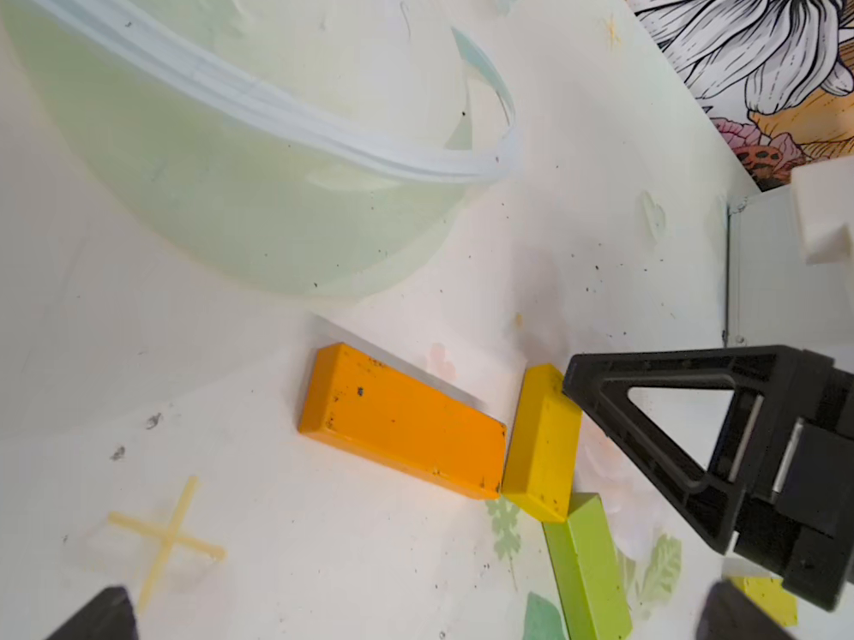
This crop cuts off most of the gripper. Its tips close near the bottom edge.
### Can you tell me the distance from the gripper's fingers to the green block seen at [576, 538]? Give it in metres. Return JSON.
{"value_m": 0.178}

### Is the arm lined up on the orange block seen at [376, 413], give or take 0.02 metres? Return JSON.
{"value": false}

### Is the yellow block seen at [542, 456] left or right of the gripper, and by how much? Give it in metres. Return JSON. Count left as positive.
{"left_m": -0.050}

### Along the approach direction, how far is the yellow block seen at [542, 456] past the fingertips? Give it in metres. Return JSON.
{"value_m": 0.129}

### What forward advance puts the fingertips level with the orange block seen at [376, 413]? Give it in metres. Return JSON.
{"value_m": 0.093}

